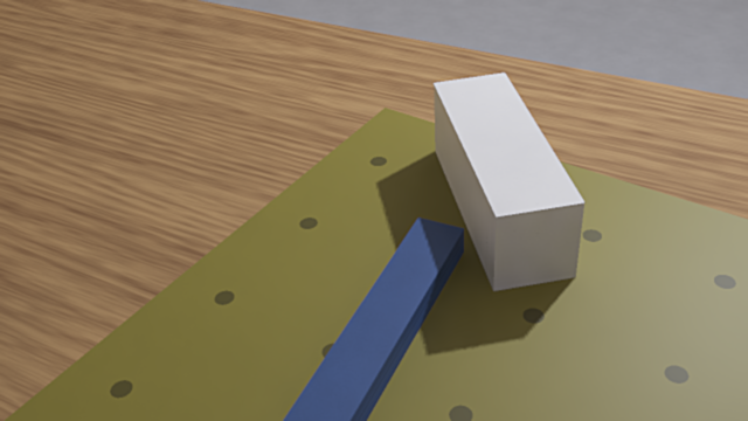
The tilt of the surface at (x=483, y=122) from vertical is 90 deg.
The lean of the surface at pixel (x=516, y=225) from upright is 0 deg.
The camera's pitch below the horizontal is 38 deg.
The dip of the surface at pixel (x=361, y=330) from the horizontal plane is 0 deg.
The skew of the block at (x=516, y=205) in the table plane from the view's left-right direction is 80 deg.
